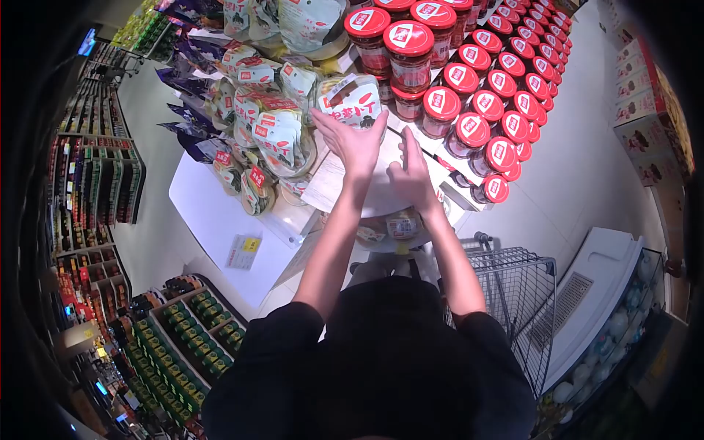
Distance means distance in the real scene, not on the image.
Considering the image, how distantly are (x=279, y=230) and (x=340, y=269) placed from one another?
0.42 m

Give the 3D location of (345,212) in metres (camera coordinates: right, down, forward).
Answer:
(-0.019, -0.026, 0.369)

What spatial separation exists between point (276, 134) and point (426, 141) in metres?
0.31

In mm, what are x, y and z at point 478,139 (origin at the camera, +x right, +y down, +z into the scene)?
(209, -154, 329)

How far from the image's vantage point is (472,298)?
1.186ft

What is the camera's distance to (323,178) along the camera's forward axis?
20.15 inches

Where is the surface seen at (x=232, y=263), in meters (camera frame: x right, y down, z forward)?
(-0.455, 0.127, 0.727)

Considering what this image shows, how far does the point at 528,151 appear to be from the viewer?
40.6 cm

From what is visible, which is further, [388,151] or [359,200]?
[388,151]

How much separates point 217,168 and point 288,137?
373 mm

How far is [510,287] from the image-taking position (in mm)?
832

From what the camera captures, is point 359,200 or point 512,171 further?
point 512,171

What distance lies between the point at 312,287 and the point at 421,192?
0.805 feet

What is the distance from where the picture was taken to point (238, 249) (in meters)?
0.72

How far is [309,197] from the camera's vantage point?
1.707 ft

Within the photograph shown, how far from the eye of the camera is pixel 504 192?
43.5 cm

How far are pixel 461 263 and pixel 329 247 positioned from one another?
0.23m

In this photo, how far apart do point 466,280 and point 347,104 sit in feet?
1.22

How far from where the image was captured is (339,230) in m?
0.37

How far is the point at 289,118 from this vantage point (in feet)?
1.20
